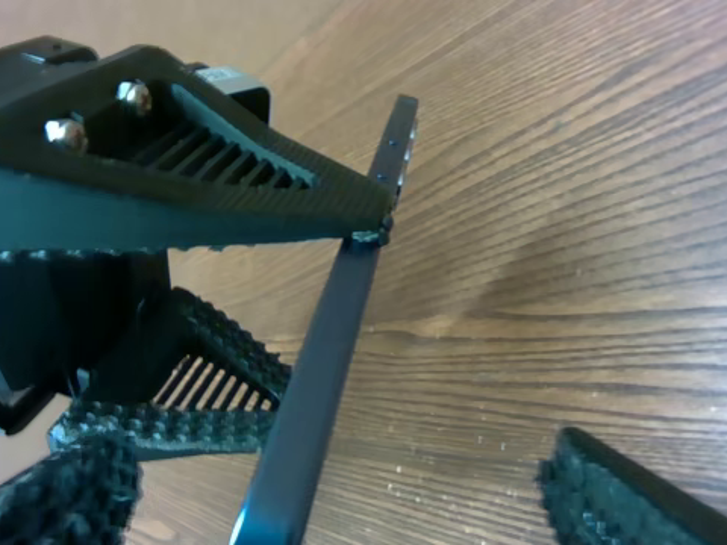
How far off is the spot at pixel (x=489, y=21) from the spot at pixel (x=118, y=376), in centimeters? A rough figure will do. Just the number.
32
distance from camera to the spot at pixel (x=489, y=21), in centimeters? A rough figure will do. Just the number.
34
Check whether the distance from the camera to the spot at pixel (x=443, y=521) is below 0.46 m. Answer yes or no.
yes
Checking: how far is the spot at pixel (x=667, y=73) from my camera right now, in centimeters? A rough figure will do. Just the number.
23
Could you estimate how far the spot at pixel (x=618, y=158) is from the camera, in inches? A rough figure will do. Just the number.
9
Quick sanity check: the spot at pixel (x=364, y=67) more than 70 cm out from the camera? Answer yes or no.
no
